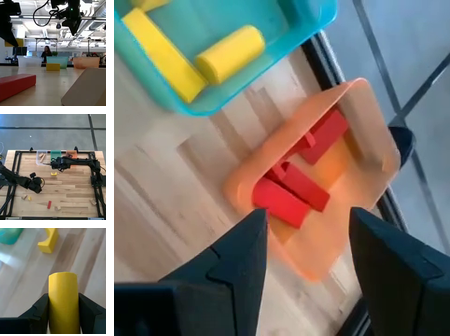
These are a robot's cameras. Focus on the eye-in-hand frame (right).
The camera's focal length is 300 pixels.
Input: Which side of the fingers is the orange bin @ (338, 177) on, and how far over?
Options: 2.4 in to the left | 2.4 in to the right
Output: 2.4 in to the right
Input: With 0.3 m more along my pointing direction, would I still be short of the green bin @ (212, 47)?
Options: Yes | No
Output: No
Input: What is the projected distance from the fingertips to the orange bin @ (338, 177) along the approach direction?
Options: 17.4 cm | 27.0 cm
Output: 27.0 cm
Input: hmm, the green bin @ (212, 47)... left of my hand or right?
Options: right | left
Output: left
